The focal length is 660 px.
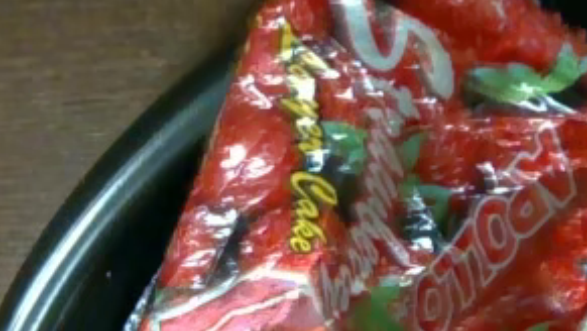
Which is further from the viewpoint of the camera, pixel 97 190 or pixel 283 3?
pixel 97 190

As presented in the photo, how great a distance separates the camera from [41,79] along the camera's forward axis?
136mm

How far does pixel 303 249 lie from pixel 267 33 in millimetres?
28

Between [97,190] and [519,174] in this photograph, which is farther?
[97,190]

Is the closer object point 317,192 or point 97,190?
point 317,192

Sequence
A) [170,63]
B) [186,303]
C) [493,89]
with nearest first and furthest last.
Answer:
[493,89]
[186,303]
[170,63]

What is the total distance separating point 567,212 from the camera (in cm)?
7.3

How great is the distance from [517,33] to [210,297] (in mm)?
55

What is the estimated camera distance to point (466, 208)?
7.8cm

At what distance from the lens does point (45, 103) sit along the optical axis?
0.451ft

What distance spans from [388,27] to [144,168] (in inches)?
1.95

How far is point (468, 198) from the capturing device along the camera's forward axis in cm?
7.7

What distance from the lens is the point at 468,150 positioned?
0.075 metres

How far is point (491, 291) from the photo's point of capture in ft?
0.257

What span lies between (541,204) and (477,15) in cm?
2.3

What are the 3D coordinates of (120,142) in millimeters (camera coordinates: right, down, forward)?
(-26, -4, 109)

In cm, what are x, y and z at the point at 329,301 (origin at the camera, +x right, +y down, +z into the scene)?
(0.5, 1.8, 8.8)

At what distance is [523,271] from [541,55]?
0.086ft

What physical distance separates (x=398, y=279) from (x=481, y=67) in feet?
0.095

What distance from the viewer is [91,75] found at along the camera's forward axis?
13.2 cm

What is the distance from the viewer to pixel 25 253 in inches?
6.07

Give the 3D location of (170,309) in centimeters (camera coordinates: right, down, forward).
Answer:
(-1.7, 2.0, 9.9)

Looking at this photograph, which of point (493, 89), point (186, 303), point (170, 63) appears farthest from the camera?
point (170, 63)
